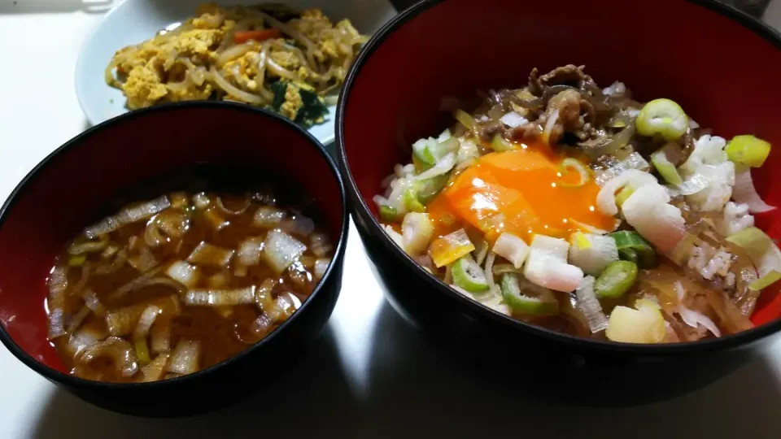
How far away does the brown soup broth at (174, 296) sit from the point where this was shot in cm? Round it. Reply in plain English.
Estimated at 28 centimeters.

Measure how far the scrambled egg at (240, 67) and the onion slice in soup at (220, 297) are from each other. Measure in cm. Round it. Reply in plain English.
Around 15 centimeters.

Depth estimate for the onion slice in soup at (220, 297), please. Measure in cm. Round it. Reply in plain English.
About 28 centimeters from the camera.

